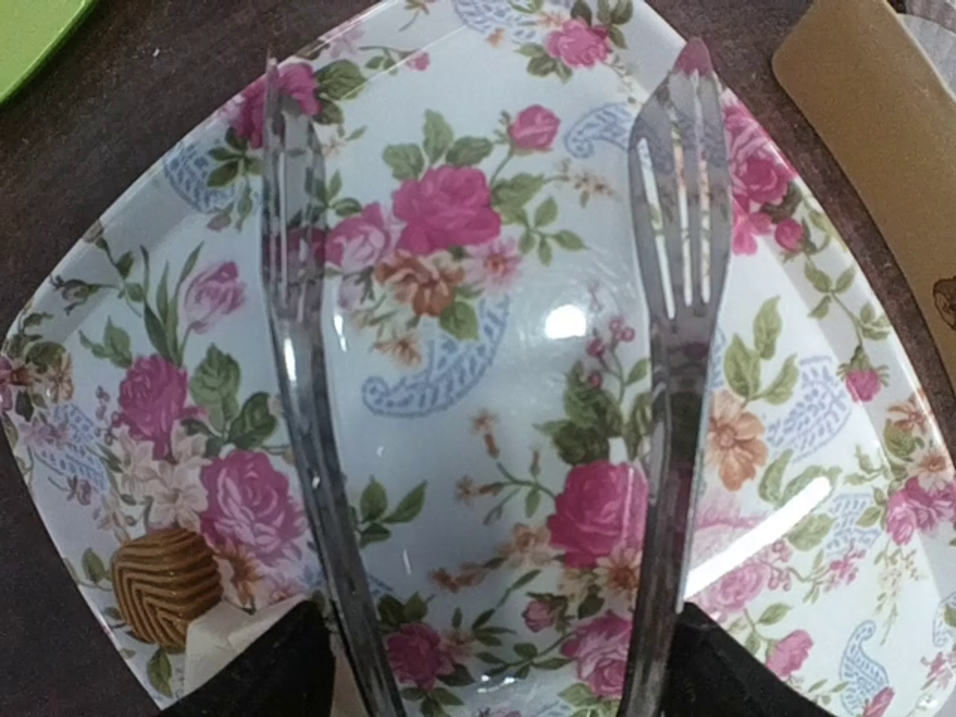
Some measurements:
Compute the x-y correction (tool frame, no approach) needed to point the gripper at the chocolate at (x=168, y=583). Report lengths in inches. Left by 3.1 inches, up by 0.1 inches
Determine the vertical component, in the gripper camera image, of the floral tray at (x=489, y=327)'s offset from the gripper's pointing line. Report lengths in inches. Up by 2.0 inches
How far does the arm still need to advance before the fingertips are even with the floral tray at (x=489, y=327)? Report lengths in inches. About 1.7 inches
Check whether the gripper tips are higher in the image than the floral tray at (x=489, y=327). No
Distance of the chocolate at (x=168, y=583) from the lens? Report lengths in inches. About 3.7 inches
